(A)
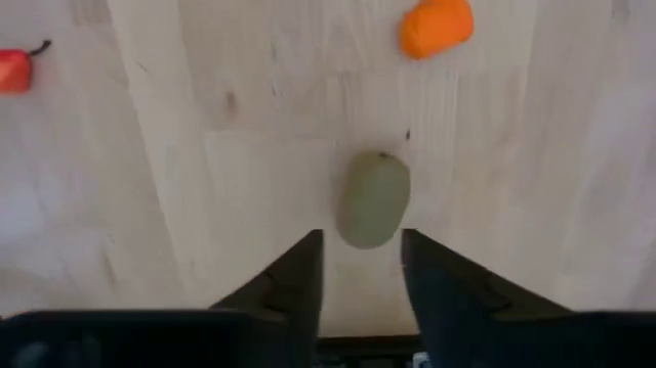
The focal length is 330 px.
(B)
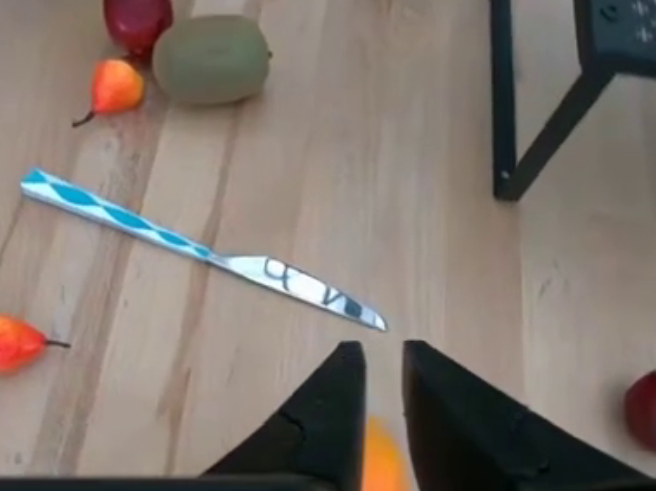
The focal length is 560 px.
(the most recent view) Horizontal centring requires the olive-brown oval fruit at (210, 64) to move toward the right.
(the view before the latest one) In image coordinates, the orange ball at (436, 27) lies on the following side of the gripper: right.
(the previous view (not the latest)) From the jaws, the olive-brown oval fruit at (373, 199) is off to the right as seen in the photo.
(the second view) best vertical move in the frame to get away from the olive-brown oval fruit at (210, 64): down
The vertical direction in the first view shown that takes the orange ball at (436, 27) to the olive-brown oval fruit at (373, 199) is down.
